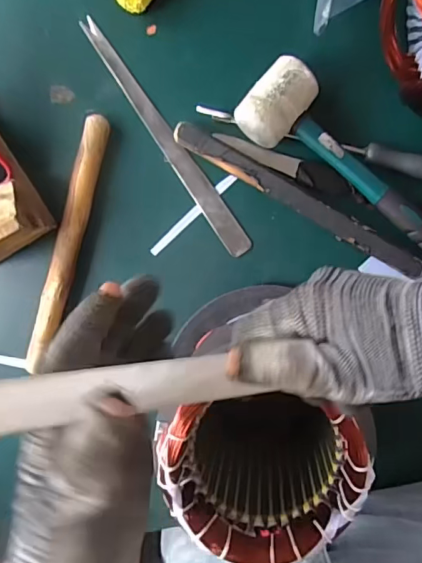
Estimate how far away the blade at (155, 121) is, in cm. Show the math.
Endpoints: (87, 16), (243, 254)
Physical size ≈ 27.4 cm
Size in pixels = sqrt((243 - 87)^2 + (254 - 16)^2) = 285 px
Focal length ≈ 480 px
Depth = focal length * physical size / size in pixels = 480 * 27.4 / 285 = 46.1 cm
